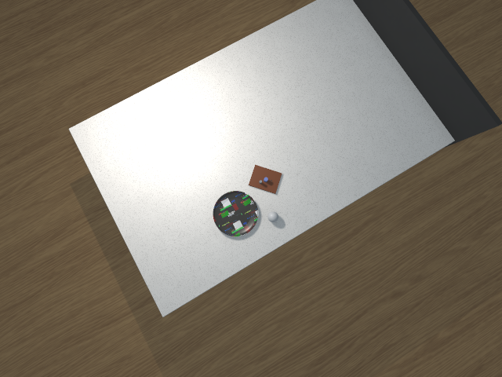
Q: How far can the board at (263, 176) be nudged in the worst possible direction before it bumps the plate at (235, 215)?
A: 3.7 cm
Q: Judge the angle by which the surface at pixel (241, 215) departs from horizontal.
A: 0°
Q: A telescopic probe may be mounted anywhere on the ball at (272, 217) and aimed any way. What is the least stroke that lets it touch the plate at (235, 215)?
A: 3.8 cm
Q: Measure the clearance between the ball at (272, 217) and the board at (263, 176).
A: 7.4 cm
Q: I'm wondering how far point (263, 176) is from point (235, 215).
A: 19.7 cm
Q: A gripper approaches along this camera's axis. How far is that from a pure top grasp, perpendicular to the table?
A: 9°
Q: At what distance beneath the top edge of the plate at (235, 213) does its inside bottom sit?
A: 1.4 cm
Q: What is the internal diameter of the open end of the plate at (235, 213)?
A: 17.5 cm
